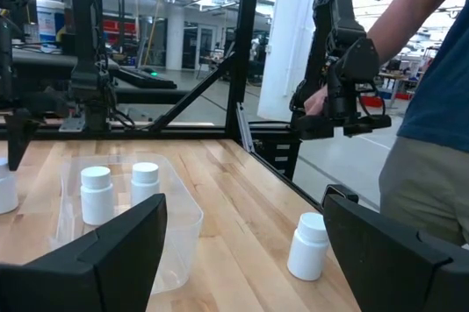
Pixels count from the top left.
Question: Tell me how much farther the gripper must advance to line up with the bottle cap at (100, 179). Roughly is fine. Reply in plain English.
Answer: The axial distance from the jaws to the bottle cap at (100, 179) is 0.19 m.

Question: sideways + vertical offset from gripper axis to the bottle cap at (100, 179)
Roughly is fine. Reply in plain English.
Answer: The in-plane displacement from the gripper axis to the bottle cap at (100, 179) amounts to 0.14 m left and 0.07 m down.

